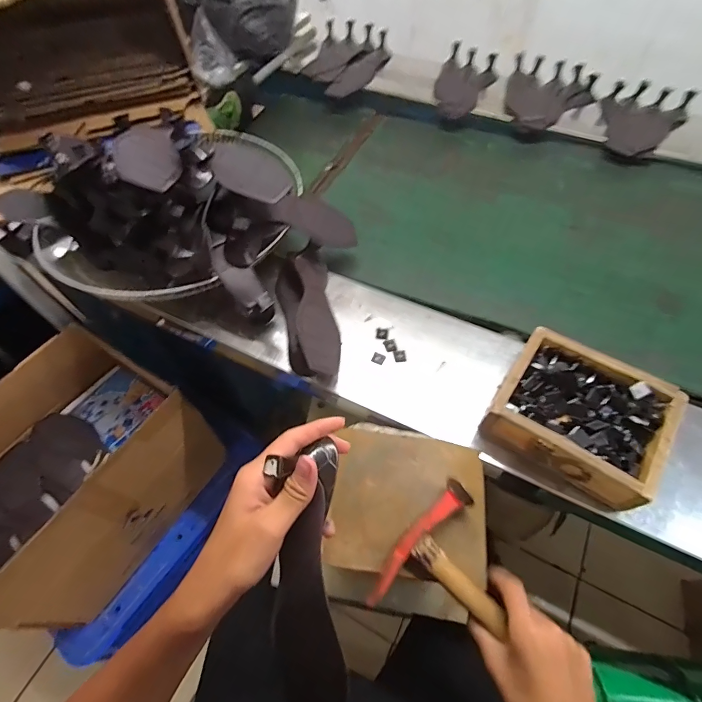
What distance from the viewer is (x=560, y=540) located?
113.9cm

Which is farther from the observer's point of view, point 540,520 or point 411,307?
point 540,520

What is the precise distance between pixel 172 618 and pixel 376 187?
0.813 m

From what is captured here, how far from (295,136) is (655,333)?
939 millimetres

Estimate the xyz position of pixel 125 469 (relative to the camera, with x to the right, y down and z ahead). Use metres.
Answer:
(-0.400, 0.212, 0.680)

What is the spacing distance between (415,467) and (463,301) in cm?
36.4

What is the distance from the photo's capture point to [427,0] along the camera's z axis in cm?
159.9

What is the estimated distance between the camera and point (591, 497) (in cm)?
46.7

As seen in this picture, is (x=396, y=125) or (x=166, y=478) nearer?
(x=166, y=478)

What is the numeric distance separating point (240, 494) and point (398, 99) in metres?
1.093

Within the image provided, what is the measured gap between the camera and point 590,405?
0.498m

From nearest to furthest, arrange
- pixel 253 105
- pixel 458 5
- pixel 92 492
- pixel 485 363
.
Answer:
pixel 485 363 → pixel 92 492 → pixel 253 105 → pixel 458 5

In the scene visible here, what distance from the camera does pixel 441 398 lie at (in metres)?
0.555

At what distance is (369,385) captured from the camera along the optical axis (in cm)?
56.6

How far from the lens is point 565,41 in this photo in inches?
59.97

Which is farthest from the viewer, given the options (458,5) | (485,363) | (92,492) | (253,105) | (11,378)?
(458,5)

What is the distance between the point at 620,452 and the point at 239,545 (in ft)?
1.373

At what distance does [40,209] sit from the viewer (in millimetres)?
663

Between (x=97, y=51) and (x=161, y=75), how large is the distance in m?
0.289

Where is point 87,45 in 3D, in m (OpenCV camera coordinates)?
(-0.637, -0.735, 0.952)

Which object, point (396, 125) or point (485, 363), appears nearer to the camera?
point (485, 363)

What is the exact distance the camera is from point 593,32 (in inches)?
57.99

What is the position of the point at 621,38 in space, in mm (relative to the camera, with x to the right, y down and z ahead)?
(951, -1097, 1453)
